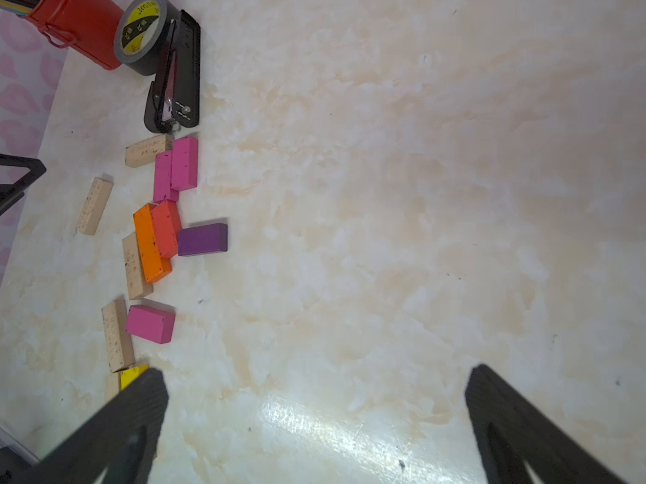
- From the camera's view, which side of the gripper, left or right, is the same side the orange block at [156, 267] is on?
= left
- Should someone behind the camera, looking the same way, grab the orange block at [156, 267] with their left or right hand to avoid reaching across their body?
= left
